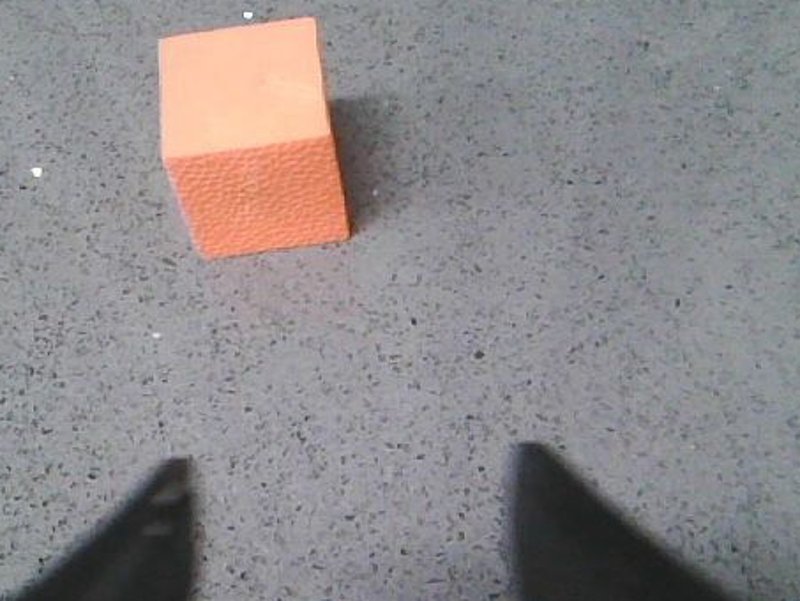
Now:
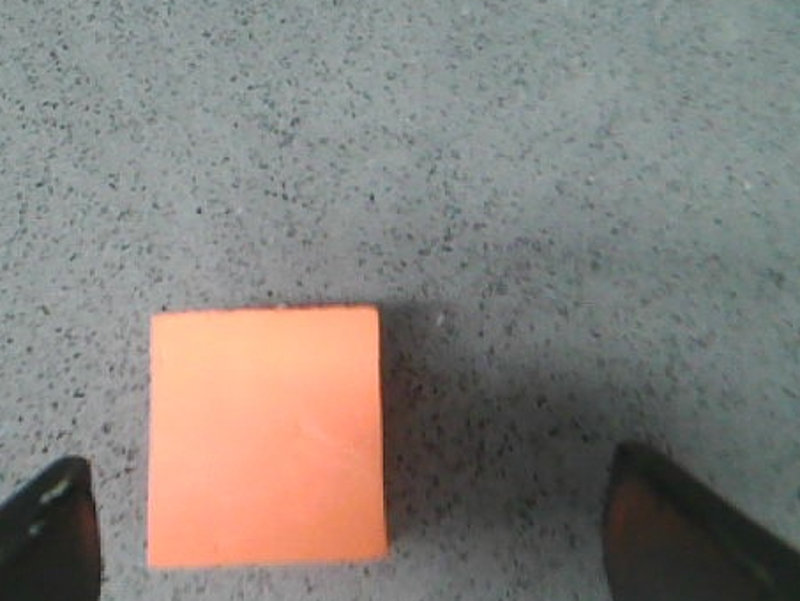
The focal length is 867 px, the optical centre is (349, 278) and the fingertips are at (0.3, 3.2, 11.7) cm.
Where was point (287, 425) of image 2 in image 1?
[255, 79]
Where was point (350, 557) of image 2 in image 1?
[304, 138]
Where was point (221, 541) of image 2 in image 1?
[212, 139]
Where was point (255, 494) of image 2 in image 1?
[234, 113]
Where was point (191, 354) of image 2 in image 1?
[187, 52]
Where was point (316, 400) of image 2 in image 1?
[275, 65]
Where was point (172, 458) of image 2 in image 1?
[176, 102]
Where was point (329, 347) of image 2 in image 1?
[282, 39]
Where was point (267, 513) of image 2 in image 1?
[244, 122]
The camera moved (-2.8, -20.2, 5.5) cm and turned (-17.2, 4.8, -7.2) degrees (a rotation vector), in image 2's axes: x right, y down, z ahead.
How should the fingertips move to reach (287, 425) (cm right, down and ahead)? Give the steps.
In image 1: (255, 79)
Lens distortion: small
Corrected for the turn = (255, 79) rotated by (17.2, -4.8, 7.2) degrees = (211, -247)
Disparity in y = -247 - 425 = -672 px
Pixels from centre = -247 - 278 = -525 px
Depth = (focal length * move down - pixels from centre * move ahead) / disparity = (867 * (-20.2) - (-525) * 5.5) / (-672) = (-17513.4 - (-2887.5)) / (-672) = -14625.9 / (-672) = 21.8 cm
Right of the camera = (x - centre x) * depth / focal length = (287 - 349) * 21.8 / 867 = -1.6 cm
Down from the camera = (y - centre y) * depth / focal length = (425 - 278) * 21.8 / 867 = 3.7 cm
From the fingertips = (right, down, depth) - fingertips = (-1.6, 3.7, 21.8) - (0.3, 3.2, 11.7) = (-1.9, 0.5, 10.1) cm
If I closed now, would that point be between the fingertips? no
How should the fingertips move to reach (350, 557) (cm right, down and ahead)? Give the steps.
In image 1: (304, 138)
Lens distortion: small
Corrected for the turn = (304, 138) rotated by (17.2, -4.8, 7.2) degrees = (259, -164)
Disparity in y = -164 - 557 = -721 px
Pixels from centre = -164 - 278 = -442 px
Depth = (focal length * move down - pixels from centre * move ahead) / disparity = (867 * (-20.2) - (-442) * 5.5) / (-721) = (-17513.4 - (-2431)) / (-721) = -15082.4 / (-721) = 20.9 cm
Right of the camera = (x - centre x) * depth / focal length = (350 - 349) * 20.9 / 867 = 0.0 cm
Down from the camera = (y - centre y) * depth / focal length = (557 - 278) * 20.9 / 867 = 6.7 cm
From the fingertips = (right, down, depth) - fingertips = (0.0, 6.7, 20.9) - (0.3, 3.2, 11.7) = (-0.3, 3.5, 9.2) cm
If I closed now, would that point be between the fingertips? no
